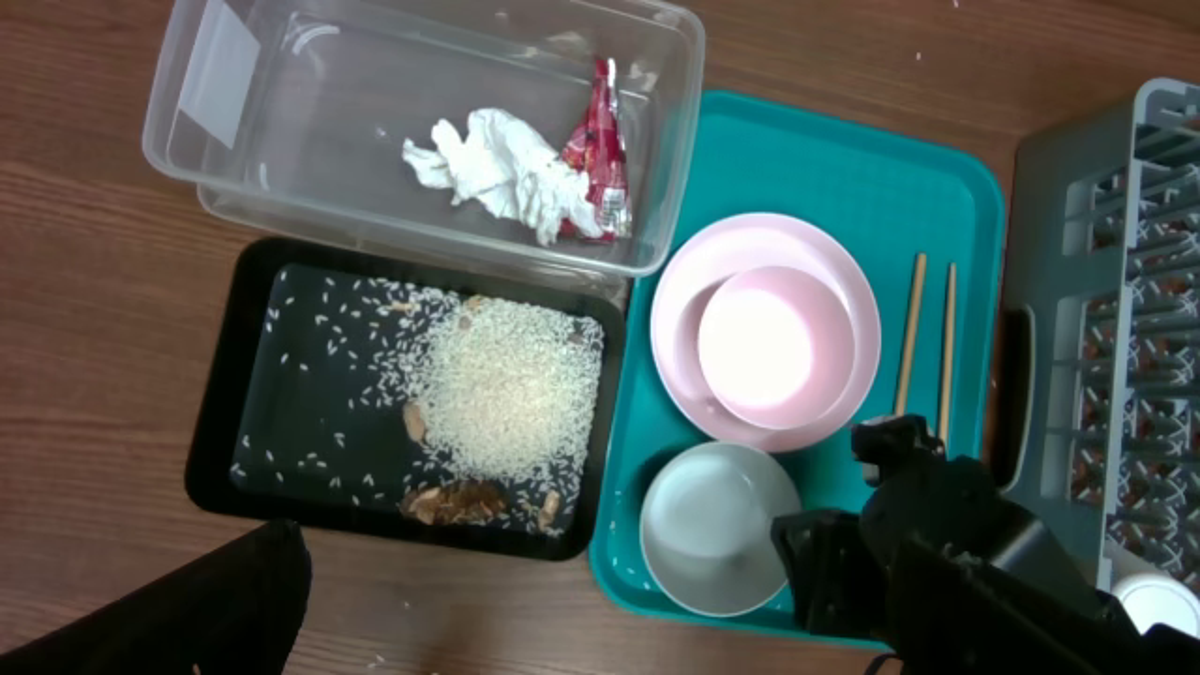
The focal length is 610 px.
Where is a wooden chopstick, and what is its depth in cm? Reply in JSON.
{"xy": [919, 272], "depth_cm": 50.7}
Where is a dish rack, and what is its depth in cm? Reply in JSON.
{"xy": [1101, 274], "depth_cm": 44.3}
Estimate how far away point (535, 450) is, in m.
0.454
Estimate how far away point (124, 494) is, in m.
0.417
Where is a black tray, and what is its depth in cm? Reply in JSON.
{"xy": [272, 402], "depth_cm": 43.3}
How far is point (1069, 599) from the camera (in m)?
0.230
